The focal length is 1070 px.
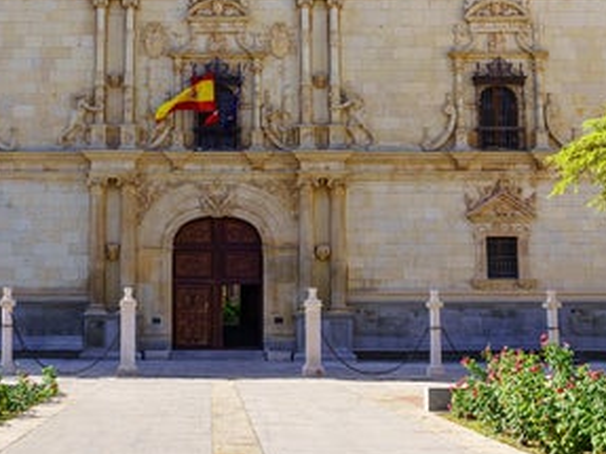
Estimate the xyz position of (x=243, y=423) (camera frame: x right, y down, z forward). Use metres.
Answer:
(-0.95, 3.07, 16.97)

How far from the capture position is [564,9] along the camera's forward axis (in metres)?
34.1

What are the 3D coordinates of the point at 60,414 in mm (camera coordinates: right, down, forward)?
(-4024, 3105, 17576)

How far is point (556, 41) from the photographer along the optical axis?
34.0 m

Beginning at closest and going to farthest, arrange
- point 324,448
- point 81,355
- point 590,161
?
point 324,448, point 590,161, point 81,355

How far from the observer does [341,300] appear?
32.4 meters

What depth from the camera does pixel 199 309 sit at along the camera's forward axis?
33017mm

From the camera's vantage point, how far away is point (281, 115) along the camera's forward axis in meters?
32.9

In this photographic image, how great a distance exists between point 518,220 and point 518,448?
63.8ft

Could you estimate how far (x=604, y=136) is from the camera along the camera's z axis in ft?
65.5

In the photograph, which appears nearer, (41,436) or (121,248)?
(41,436)

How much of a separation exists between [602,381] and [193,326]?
67.4ft

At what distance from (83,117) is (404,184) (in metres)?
10.1

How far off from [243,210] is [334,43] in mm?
5876

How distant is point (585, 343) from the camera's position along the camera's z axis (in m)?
33.2

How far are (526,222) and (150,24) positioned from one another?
13.0m

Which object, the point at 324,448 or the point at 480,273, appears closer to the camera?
the point at 324,448

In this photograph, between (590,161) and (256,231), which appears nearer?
(590,161)

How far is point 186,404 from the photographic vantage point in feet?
64.9

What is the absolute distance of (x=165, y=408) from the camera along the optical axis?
62.3 ft

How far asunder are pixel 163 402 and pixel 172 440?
5343mm

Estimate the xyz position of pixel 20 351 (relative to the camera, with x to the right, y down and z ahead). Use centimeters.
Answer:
(-818, 360, 3048)

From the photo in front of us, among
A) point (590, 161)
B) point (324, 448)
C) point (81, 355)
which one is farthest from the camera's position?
point (81, 355)
